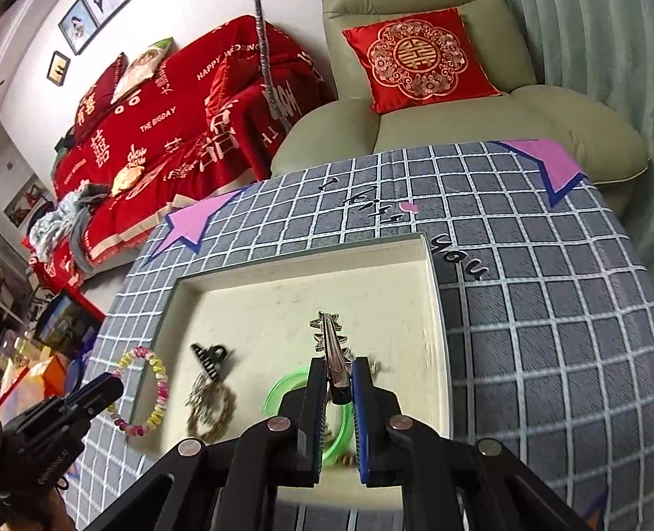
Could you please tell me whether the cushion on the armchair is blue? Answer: No, it isn't.
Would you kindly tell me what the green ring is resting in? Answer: The shallow, pale tray.
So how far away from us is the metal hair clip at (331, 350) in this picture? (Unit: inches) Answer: 5.1
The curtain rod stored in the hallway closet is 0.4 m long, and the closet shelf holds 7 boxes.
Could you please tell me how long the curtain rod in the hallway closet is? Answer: The curtain rod in the hallway closet is 0.4 m long.
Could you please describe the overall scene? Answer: A black two-fingered gripper reaches over a shallow, pale tray on a table with a grey and white checked cloth, holding a shiny metal clip. Small accessories such as a green ring and a beaded bracelet are in or around the tray. Behind the table are a green armchair with a patterned cushion and a sofa draped in red fabric with printed lettering.
